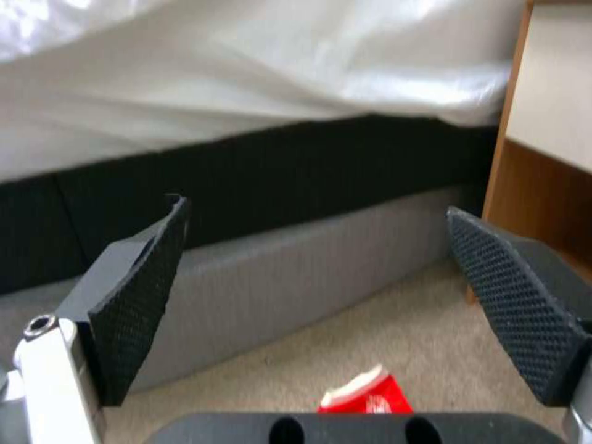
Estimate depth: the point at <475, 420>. 4.9 cm
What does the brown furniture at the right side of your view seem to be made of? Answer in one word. Wood
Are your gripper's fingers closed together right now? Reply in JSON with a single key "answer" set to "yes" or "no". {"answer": "no"}
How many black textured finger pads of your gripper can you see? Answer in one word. Two
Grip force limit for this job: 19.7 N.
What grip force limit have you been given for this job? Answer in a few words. 19.7 N
